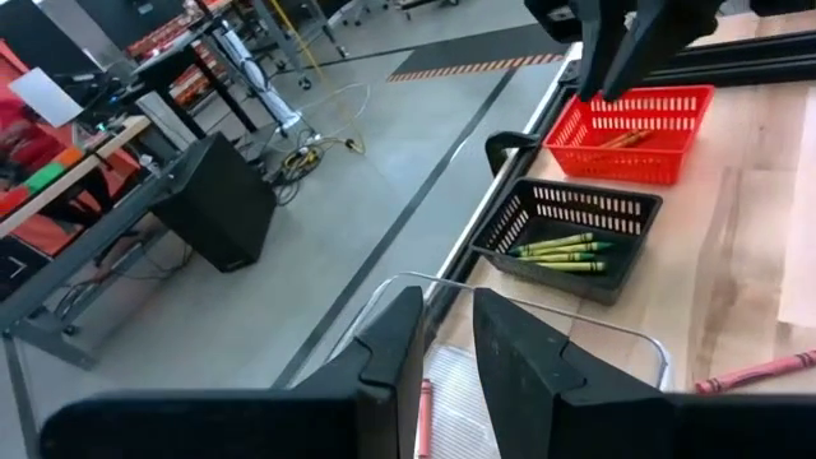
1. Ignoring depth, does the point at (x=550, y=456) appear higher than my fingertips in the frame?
No
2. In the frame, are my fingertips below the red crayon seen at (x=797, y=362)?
No
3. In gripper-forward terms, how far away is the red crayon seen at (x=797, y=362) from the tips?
0.145m
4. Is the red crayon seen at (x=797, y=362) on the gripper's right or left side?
Right
